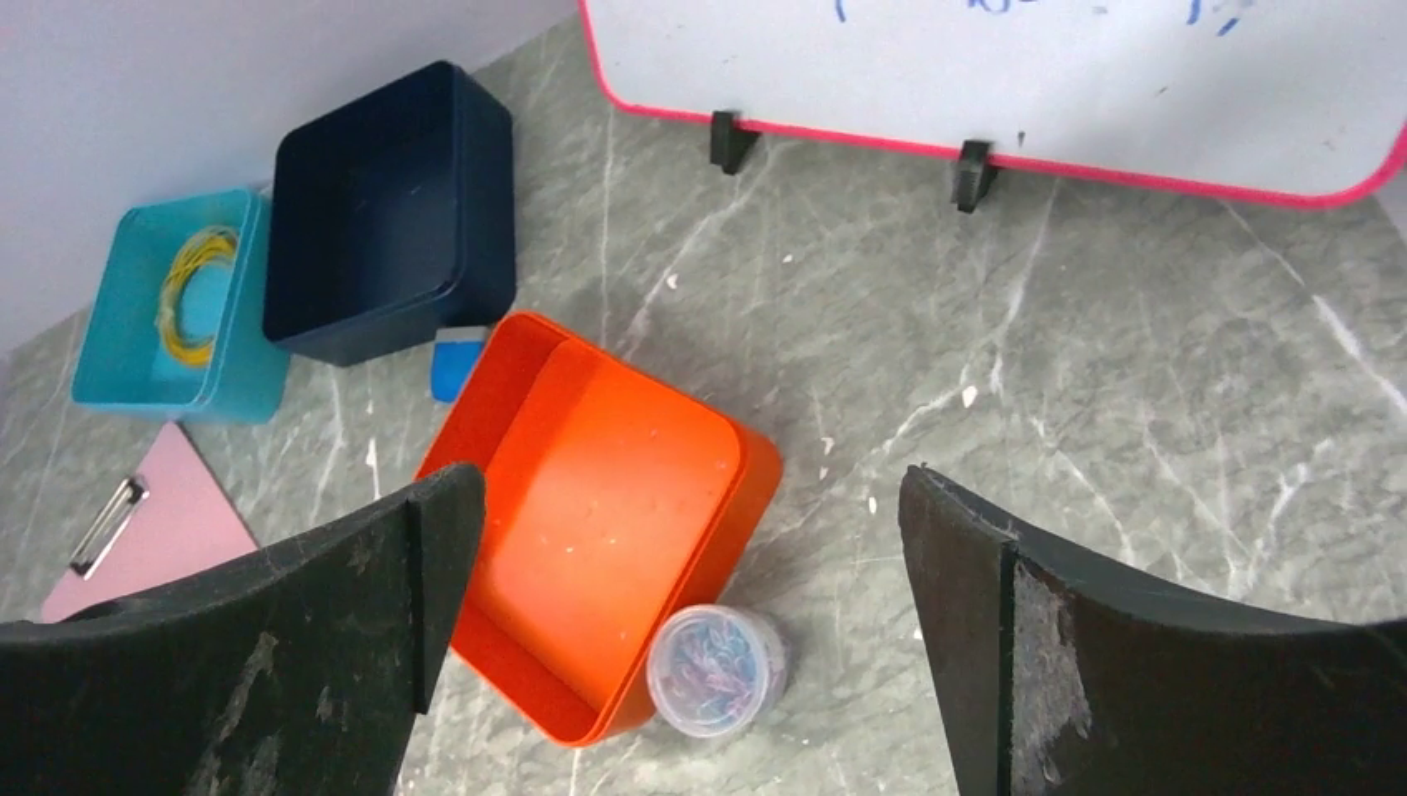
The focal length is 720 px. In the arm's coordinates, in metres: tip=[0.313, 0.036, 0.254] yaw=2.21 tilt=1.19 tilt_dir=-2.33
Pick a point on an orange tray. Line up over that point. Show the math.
Orange tray: pixel (632, 480)
Spot straight below the gripper: (892, 555)
Gap right in the image ≈ -0.151 m
Gap up in the image ≈ 0.048 m
Image right, in the arm's axes = (cos(yaw), sin(yaw)) = (cos(2.21), sin(2.21)) = (-0.597, 0.803)
Image up, in the arm's axes = (-sin(yaw), cos(yaw)) = (-0.803, -0.597)
Move = gap right × image right + gap up × image up = -0.151 × (-0.597, 0.803) + 0.048 × (-0.803, -0.597) = (0.052, -0.150) m
Goal = tip + move = (0.313, 0.036) + (0.052, -0.150) = (0.365, -0.114) m
Distance to move = √(0.052² + (-0.150)²) = 0.159 m
Lined up to begin with (within 0.02 m)? 0.159 ≥ 0.02, so no
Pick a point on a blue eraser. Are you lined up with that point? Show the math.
Blue eraser: pixel (457, 340)
Spot straight below the gripper: (892, 555)
Gap right in the image ≈ -0.279 m
Gap up in the image ≈ 0.148 m
Image right, in the arm's axes = (cos(yaw), sin(yaw)) = (cos(2.21), sin(2.21)) = (-0.597, 0.803)
Image up, in the arm's axes = (-sin(yaw), cos(yaw)) = (-0.803, -0.597)
Move = gap right × image right + gap up × image up = -0.279 × (-0.597, 0.803) + 0.148 × (-0.803, -0.597) = (0.048, -0.312) m
Goal = tip + move = (0.313, 0.036) + (0.048, -0.312) = (0.361, -0.276) m
Distance to move = √(0.048² + (-0.312)²) = 0.316 m
Lined up (within 0.02 m)? 0.316 ≥ 0.02, so no
